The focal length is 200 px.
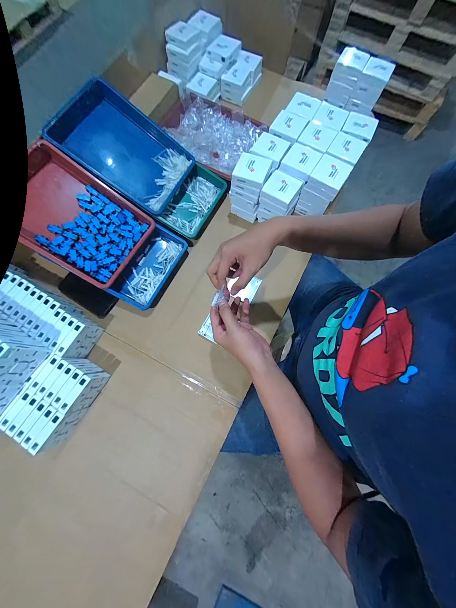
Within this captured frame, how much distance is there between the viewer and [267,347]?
35.8 centimetres

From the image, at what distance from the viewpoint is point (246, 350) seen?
1.092 feet

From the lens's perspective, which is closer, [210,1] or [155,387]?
[155,387]

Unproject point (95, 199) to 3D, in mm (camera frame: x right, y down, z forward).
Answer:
(-356, -280, 531)

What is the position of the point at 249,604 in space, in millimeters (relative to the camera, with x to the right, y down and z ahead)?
(106, 1455, 960)

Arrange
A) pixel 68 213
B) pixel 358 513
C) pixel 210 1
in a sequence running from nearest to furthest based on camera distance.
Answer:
1. pixel 358 513
2. pixel 68 213
3. pixel 210 1

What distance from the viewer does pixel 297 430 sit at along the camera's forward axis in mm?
323

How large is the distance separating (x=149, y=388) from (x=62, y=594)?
0.473 m

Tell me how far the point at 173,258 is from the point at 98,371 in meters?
0.362

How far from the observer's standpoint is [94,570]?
50.4 centimetres

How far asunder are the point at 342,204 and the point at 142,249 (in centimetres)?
182.0

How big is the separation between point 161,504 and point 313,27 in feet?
9.157

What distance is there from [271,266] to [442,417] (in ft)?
1.615

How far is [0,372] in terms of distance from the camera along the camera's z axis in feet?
1.260

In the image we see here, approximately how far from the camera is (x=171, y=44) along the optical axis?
62.7 cm

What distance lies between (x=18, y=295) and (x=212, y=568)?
1.521m

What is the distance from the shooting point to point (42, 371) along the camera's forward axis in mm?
445

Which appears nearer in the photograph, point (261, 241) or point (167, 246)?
point (261, 241)

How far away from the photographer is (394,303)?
0.240 meters

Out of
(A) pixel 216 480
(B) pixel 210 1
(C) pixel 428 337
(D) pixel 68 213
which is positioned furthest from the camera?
(A) pixel 216 480

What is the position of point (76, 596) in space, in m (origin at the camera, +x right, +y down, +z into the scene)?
(-0.350, 0.677, 0.458)

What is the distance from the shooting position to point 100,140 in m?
0.548

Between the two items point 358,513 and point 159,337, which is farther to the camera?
point 159,337
